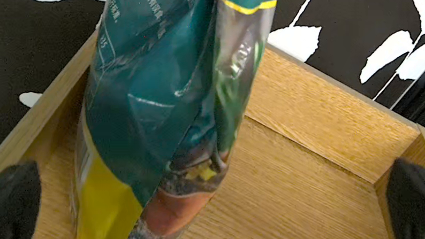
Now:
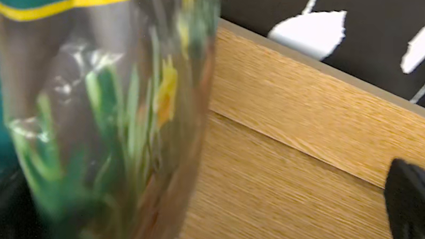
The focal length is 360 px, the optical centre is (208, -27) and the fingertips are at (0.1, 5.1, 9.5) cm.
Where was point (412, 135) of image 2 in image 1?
[370, 124]
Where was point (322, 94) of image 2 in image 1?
[306, 89]
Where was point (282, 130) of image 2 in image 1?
[270, 117]
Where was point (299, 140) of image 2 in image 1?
[283, 126]
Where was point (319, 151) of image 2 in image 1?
[298, 135]
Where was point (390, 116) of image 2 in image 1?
[355, 109]
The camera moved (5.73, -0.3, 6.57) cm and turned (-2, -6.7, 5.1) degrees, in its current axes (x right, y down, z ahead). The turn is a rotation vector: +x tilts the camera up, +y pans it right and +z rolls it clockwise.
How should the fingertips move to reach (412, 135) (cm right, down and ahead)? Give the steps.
In image 1: (370, 124)
Lens distortion: small
Without the rotation = (370, 124) rotated by (2, 6.7, -5.1) degrees = (434, 101)
Parallax in y = 101 - 135 = -34 px
Pixels from centre = 101 - (-27) = 128 px
Depth = (focal length * move down - pixels from centre * move ahead) / parallax = (360 * (-0.3) - 128 * 6.57) / (-34) = (-108 - 840.96) / (-34) = -948.96 / (-34) = 27.9 cm
Right of the camera: about 15.9 cm
Down from the camera: about 11.7 cm
From the fingertips = (right, down, depth) - fingertips = (15.9, 11.7, 27.9) - (0.1, 5.1, 9.5) = (15.8, 6.6, 18.4) cm
Would closing now pinch that exact spot? no
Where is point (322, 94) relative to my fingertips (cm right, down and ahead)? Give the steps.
In image 1: (306, 89)
Lens distortion: small
Without the rotation = (306, 89) rotated by (2, 6.7, -5.1) degrees = (361, 68)
Parallax in x = 361 - 322 = 39 px
Pixels from centre = 361 - 208 = 153 px
Depth = (focal length * move right - pixels from centre * move ahead) / parallax = (360 * 5.73 - 153 * 6.57) / 39 = (2062.8 - 1005.21) / 39 = 1057.59 / 39 = 27.1 cm
Right of the camera: about 8.6 cm
Down from the camera: about 8.6 cm
From the fingertips = (right, down, depth) - fingertips = (8.6, 8.6, 27.1) - (0.1, 5.1, 9.5) = (8.5, 3.5, 17.6) cm
Would closing now pinch that exact spot? no
